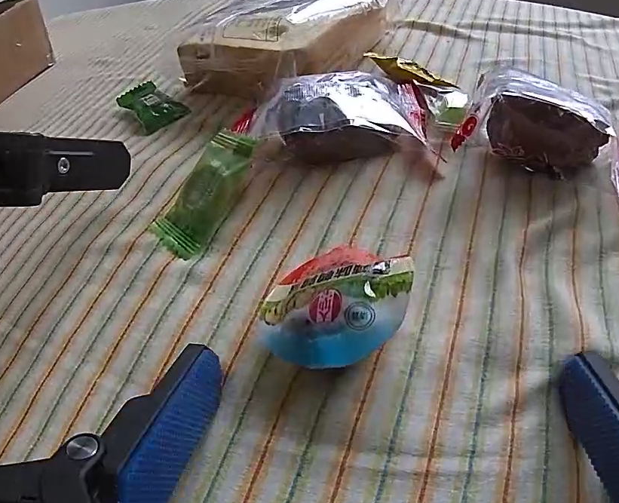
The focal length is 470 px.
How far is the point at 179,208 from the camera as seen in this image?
0.540 ft

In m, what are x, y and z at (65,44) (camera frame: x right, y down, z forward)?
(-0.236, -0.185, 0.361)

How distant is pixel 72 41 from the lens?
1.188ft

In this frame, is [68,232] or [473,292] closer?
[473,292]

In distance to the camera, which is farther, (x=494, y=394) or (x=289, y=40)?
(x=289, y=40)

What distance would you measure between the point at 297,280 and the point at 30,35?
332 millimetres

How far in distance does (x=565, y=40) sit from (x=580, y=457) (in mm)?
263

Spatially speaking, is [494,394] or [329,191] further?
[329,191]

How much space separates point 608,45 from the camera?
237 millimetres

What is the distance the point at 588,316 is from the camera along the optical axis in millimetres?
114

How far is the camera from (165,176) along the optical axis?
18.6cm

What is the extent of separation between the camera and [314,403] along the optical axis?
11.3cm

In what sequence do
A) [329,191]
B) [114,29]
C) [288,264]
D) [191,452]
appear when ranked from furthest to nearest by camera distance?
[114,29] → [329,191] → [288,264] → [191,452]

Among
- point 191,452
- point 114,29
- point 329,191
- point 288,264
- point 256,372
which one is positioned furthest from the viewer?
point 114,29

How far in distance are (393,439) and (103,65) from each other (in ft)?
1.033

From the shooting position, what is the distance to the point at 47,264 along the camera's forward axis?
6.30 inches

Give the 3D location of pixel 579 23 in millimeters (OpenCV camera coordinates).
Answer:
(187, -163, 260)

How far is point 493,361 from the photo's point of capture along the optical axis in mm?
112

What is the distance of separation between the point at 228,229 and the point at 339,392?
0.072 metres

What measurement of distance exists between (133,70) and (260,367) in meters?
0.242

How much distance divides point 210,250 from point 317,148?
2.18 inches

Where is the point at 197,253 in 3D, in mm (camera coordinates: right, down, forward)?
(-38, 1, 154)

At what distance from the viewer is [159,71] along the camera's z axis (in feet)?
0.886
